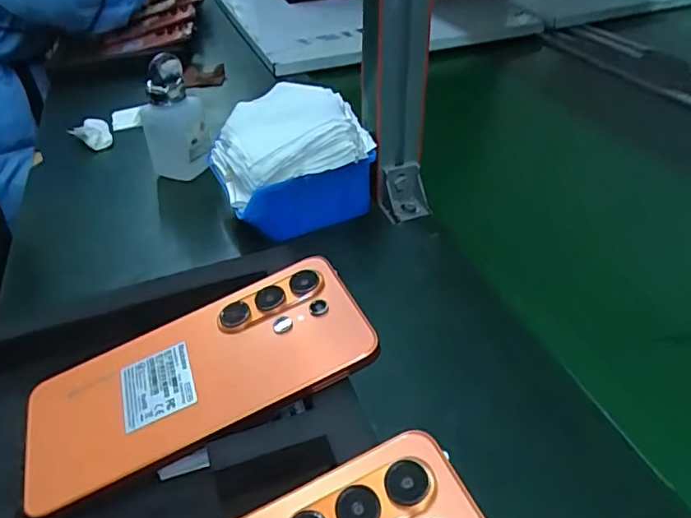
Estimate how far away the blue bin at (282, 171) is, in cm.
51.5
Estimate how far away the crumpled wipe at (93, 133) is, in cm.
71.9
